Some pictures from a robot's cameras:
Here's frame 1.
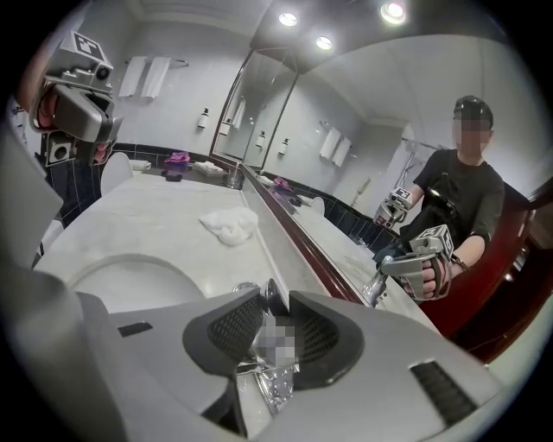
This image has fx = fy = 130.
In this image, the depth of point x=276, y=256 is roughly thirty-three centimetres.
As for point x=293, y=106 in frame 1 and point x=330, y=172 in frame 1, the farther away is point x=330, y=172 in frame 1.
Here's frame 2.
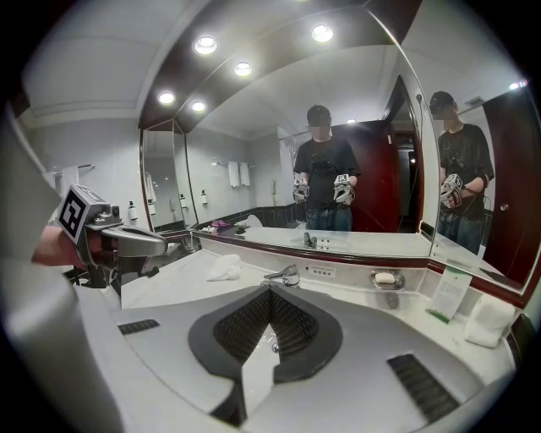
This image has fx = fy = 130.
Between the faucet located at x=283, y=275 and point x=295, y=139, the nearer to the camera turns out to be the faucet located at x=283, y=275.
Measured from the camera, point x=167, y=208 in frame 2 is one hundred forty-three centimetres away.
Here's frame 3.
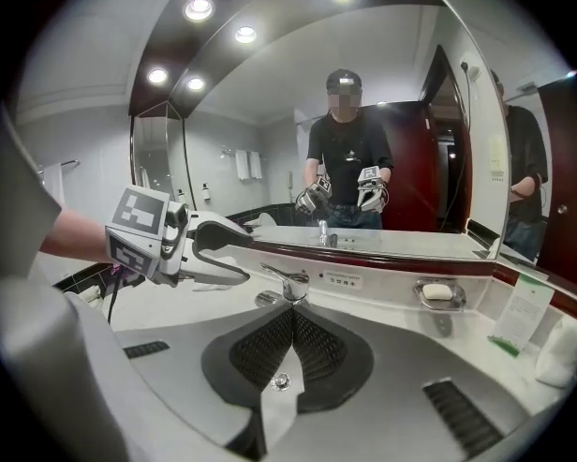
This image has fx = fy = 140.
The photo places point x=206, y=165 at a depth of one hundred twenty-seven centimetres.
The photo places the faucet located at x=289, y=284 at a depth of twenty-seven centimetres.
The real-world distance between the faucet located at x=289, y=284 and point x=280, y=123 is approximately two hundred seven centimetres.
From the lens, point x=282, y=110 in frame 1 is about one hundred one centimetres away.
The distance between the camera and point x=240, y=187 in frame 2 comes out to one hundred eighty-eight centimetres.
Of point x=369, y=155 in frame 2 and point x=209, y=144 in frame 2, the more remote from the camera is point x=209, y=144 in frame 2.
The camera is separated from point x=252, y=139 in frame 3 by one hundred sixty-eight centimetres.
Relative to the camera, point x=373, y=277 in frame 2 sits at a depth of thirty centimetres.
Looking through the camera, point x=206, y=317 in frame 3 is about thirty-two centimetres away.
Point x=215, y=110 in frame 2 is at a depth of one hundred twelve centimetres.
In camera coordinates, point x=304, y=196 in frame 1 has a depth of one hundred sixty-six centimetres.
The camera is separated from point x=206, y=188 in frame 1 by sixty-one centimetres.
